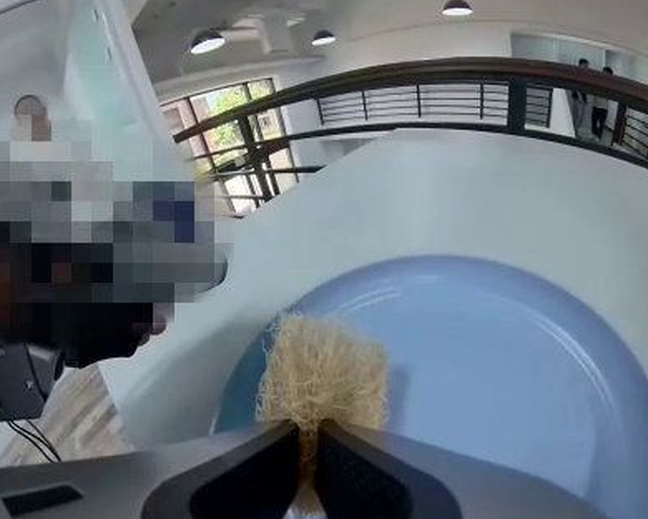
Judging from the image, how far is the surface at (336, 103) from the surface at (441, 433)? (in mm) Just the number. 8267
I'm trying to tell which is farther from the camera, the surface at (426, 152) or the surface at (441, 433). surface at (426, 152)
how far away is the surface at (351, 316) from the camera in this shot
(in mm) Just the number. 186
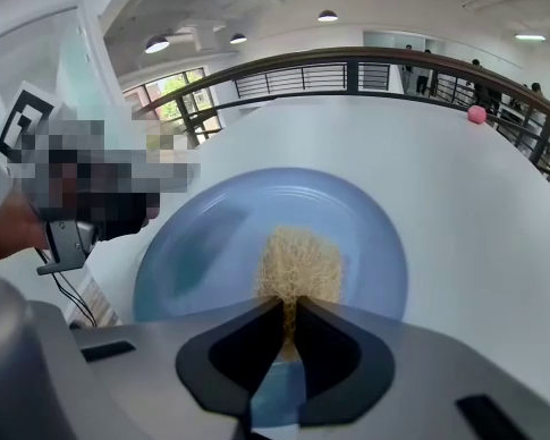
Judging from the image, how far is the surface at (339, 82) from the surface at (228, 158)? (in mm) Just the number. 7004
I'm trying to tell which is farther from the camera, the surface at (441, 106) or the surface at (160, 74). surface at (160, 74)
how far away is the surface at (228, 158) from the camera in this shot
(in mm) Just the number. 373
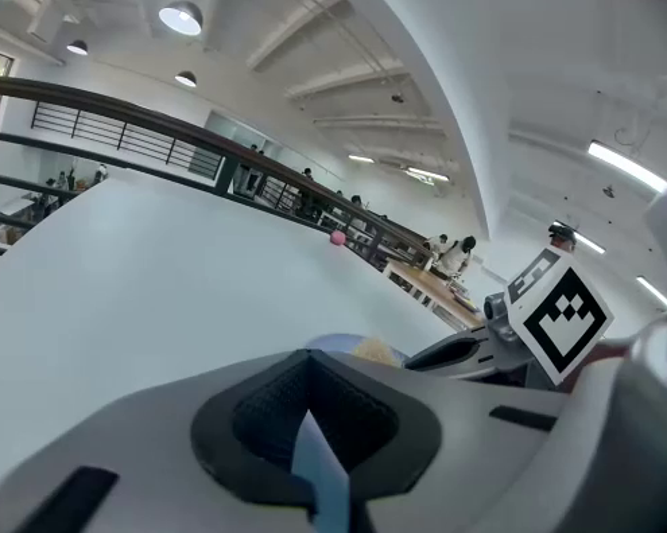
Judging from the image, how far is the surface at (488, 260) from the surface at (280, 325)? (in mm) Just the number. 5931
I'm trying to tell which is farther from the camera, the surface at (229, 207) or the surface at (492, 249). surface at (492, 249)
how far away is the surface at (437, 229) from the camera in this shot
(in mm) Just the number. 5427
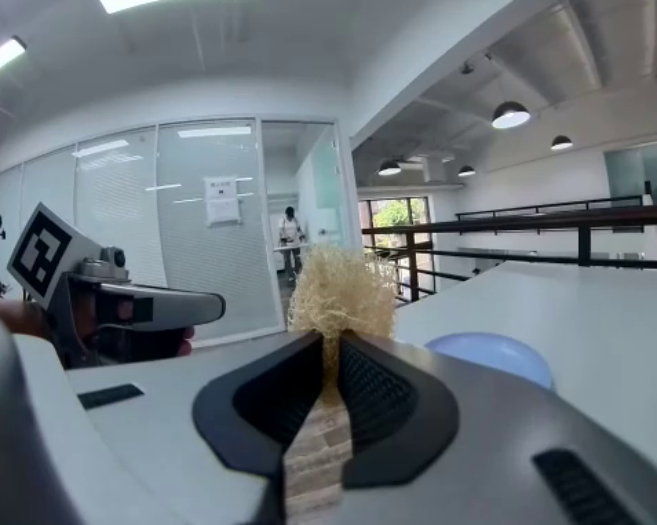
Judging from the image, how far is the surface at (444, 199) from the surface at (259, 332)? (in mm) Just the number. 6965
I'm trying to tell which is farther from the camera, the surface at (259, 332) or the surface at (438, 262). surface at (438, 262)
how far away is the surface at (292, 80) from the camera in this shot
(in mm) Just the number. 1947
